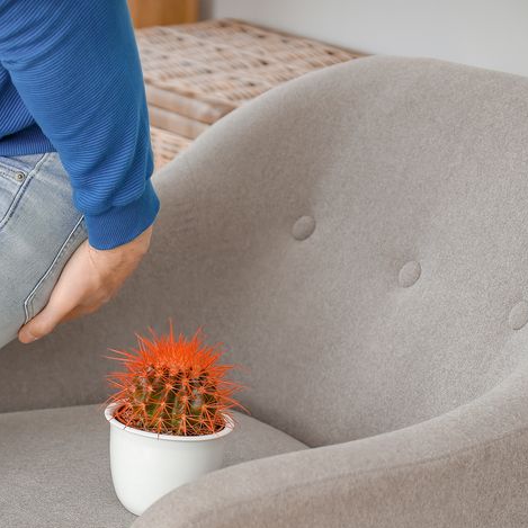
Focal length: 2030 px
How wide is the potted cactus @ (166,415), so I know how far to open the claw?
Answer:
0.12 m
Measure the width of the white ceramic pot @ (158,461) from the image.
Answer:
0.11 m
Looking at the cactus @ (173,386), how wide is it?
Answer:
0.13 m
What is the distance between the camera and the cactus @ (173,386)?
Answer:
1.92 m
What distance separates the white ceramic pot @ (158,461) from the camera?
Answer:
1.93 m
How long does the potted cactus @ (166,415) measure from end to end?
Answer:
0.18 m
